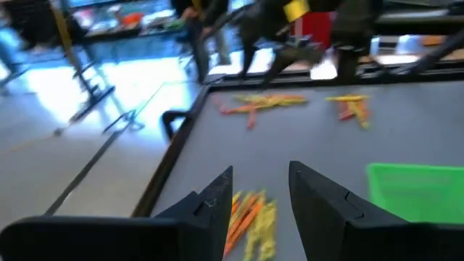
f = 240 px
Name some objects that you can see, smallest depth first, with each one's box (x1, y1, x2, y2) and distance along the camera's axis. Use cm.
- yellow stick: [259, 201, 277, 261], 28.8 cm
- orange stick: [224, 202, 262, 256], 30.2 cm
- green plastic bin: [368, 163, 464, 223], 31.0 cm
- orange stick: [339, 102, 355, 120], 48.3 cm
- orange stick: [357, 100, 370, 117], 49.7 cm
- orange stick: [247, 105, 257, 129], 50.5 cm
- orange stick: [223, 105, 255, 114], 54.7 cm
- orange stick: [212, 94, 227, 114], 60.3 cm

